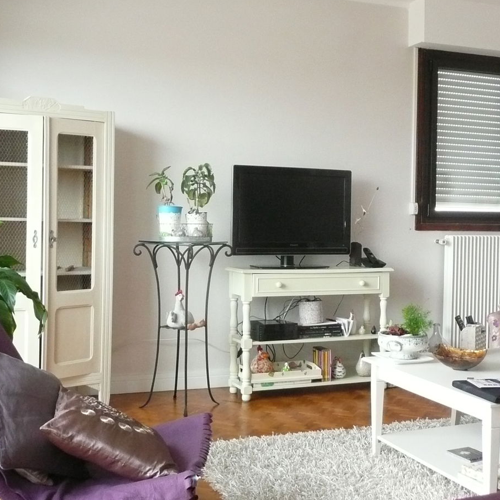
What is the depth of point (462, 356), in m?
3.043
